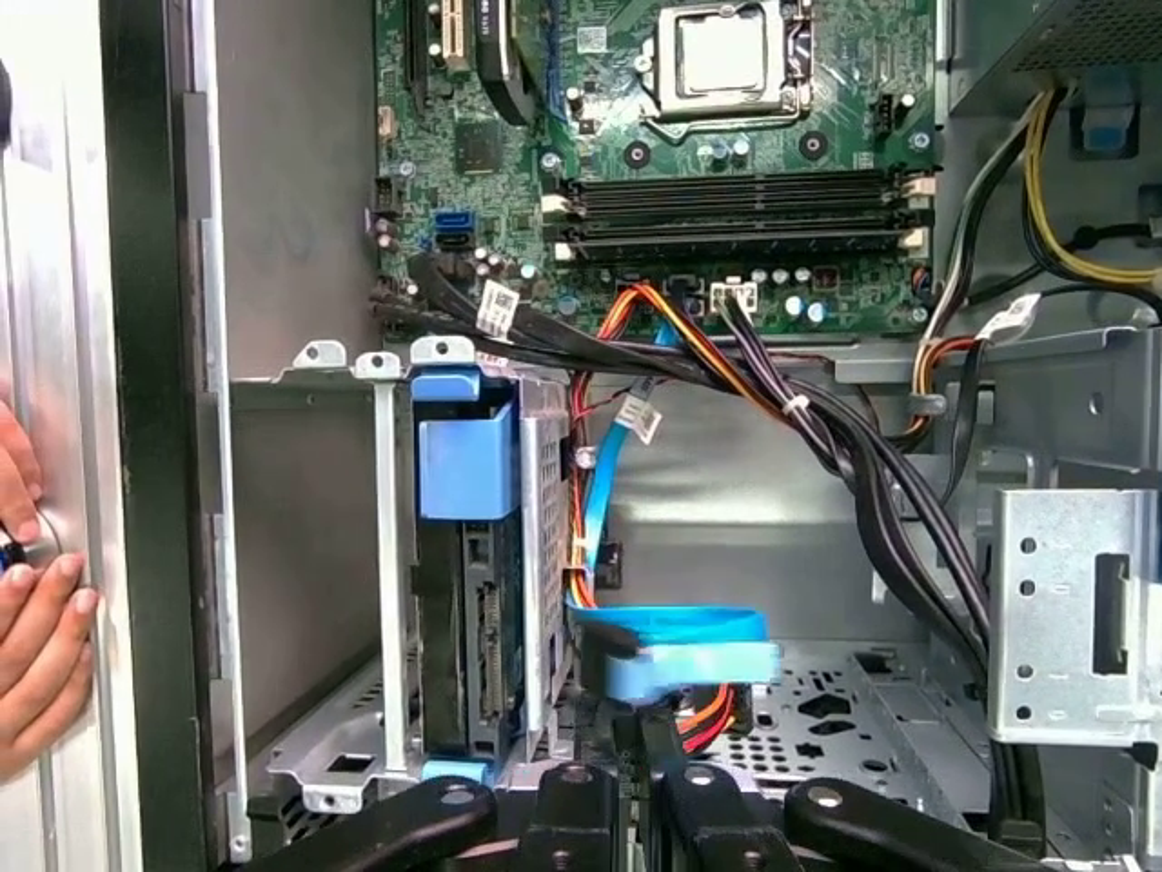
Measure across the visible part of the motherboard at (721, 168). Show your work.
True size ≈ 24.1 cm
Edge pixels: (378, 168), (934, 168)
Apparent size = 934 − 378 = 556 px
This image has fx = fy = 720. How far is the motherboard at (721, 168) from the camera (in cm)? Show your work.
Depth = focal length × true size / apparent size = 720 × 24.1 / 556 = 31.2 cm
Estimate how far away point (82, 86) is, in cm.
36.6
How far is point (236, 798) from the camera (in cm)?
19.1
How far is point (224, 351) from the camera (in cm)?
18.4
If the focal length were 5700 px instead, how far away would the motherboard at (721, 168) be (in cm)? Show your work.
Depth = focal length × true size / apparent size = 5700 × 24.1 / 556 = 247.1 cm
